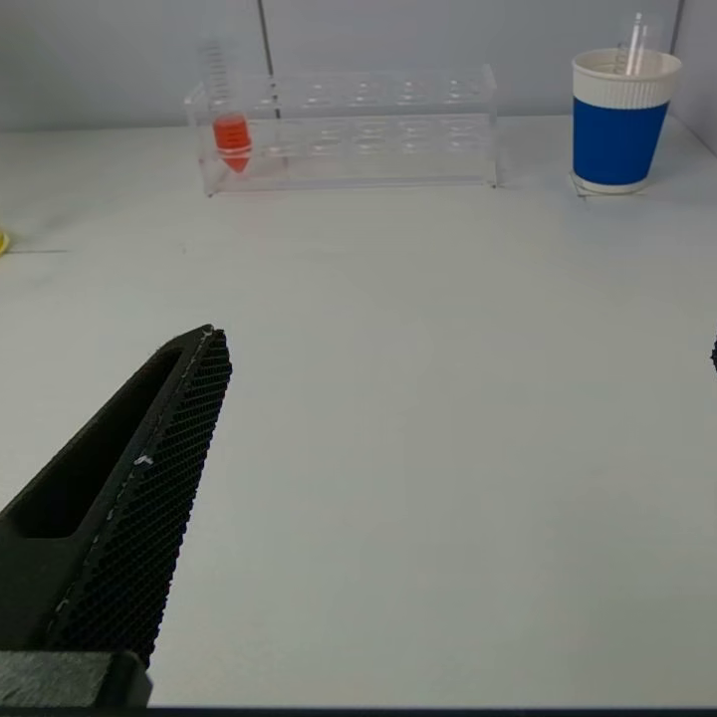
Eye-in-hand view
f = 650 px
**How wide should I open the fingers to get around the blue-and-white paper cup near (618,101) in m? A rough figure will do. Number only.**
0.06

